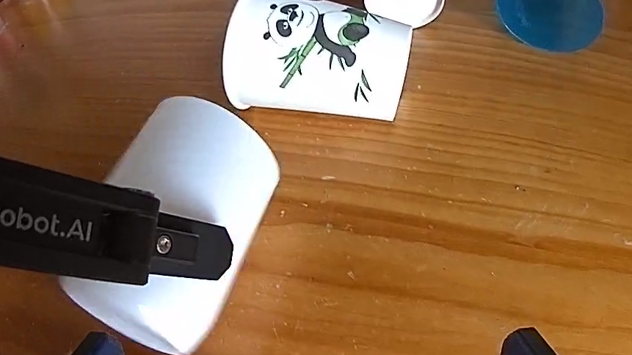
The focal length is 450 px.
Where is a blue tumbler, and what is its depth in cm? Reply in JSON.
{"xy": [550, 4], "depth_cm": 25.4}
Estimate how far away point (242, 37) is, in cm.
20.5
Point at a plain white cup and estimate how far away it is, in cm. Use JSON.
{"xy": [195, 156], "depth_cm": 16.1}
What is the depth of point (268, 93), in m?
0.219
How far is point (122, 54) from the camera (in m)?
0.328
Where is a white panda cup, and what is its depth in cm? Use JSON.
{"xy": [293, 53], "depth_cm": 20.5}
